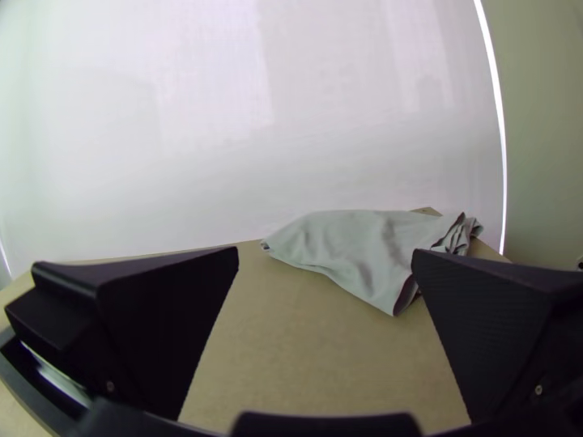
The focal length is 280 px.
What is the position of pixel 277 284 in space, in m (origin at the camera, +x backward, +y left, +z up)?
(-0.396, 0.022, -0.096)

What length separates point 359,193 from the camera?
0.573 metres

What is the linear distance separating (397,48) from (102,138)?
0.730 m

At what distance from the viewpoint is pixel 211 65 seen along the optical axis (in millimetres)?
507

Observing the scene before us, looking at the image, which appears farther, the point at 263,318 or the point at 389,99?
the point at 389,99

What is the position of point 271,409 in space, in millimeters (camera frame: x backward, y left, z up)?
(-194, 22, -162)

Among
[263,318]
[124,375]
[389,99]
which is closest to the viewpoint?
[124,375]

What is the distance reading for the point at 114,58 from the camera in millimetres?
495

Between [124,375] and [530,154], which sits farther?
[530,154]

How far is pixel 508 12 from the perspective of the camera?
40.9 cm

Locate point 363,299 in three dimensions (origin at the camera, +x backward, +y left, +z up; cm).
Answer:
(-31.0, -8.2, -9.7)

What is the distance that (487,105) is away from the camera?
0.509 m

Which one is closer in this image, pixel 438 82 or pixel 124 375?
pixel 124 375

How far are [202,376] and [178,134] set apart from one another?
486 mm

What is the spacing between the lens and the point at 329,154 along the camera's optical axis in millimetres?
554

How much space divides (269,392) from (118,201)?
1.950 feet

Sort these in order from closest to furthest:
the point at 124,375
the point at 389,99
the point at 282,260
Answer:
the point at 124,375 → the point at 282,260 → the point at 389,99

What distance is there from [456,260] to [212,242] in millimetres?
588

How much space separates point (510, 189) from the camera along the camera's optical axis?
56.6cm

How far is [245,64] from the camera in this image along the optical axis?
19.89 inches

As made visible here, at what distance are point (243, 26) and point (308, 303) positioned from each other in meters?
0.540

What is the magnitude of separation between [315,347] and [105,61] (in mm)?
743

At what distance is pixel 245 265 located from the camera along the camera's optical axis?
1.561ft
